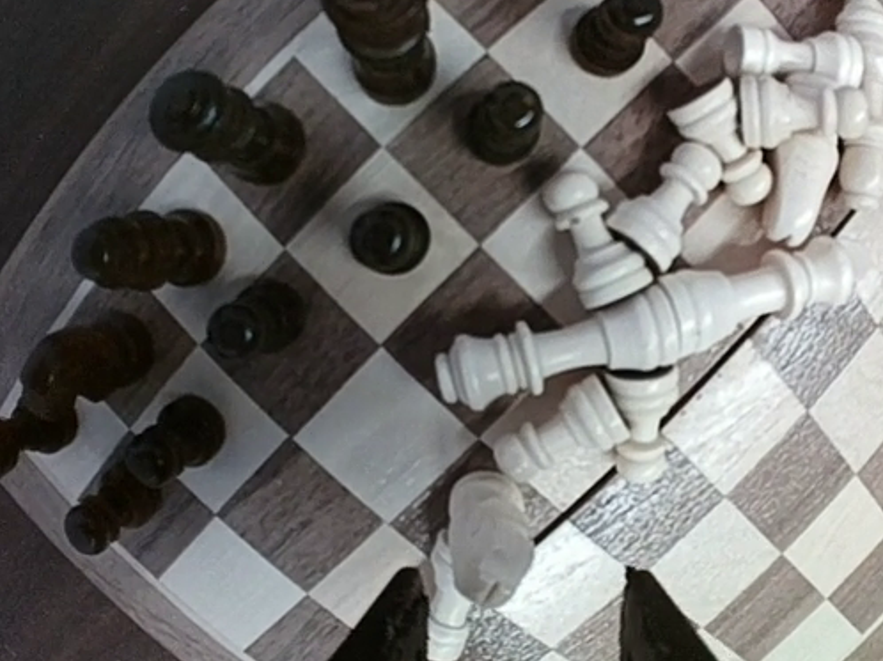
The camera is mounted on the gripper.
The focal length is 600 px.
Q: Relative move from jaws to the cream-white pawn located at 587,422? Report lengths in centimetres. Just the number. Use signs: + is left and up and forward.
A: (-1.2, 1.4, 3.3)
Q: Hey, is the hand aimed at the white pawn located at 612,272 to within about 2.4 centimetres? Answer yes or no.
A: no
Q: How far in front of the tool tip does the square wooden chessboard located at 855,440 sit along the approach axis, ignoring sideways offset? Report lengths in centimetres. Just the number.
A: 5.2
